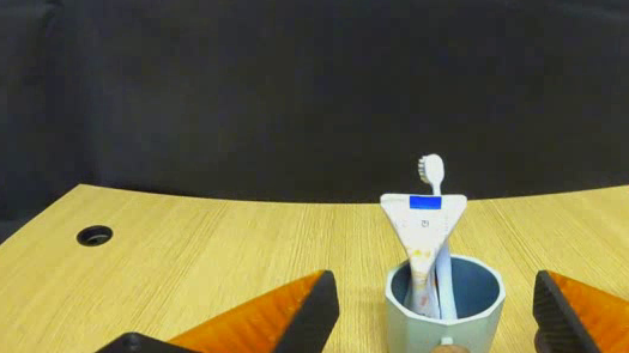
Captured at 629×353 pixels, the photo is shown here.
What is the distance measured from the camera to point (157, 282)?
1.331ft

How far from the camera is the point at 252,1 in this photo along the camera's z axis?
40.9 cm

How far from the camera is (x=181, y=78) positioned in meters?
0.482

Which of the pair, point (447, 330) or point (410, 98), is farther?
point (410, 98)

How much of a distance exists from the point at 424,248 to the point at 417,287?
34 millimetres

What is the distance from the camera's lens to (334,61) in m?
0.439

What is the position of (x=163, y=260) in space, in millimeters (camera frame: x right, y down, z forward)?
(-193, 122, 446)

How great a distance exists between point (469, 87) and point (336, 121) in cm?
17.7

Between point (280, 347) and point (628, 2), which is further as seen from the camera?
point (628, 2)

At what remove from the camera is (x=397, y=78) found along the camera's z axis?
44.0cm

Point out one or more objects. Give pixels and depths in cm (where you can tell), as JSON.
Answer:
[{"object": "cup", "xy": [445, 320]}, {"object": "desktop", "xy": [165, 260], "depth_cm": 44.7}]

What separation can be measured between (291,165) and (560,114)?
1.261ft

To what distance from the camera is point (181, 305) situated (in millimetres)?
373

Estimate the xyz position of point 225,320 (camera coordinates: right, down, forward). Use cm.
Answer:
(-3.3, 5.5, 12.1)

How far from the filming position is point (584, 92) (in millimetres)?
410

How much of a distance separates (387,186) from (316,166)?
104mm

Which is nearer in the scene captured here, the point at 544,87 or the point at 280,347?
the point at 280,347

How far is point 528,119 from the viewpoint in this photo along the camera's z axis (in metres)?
0.447
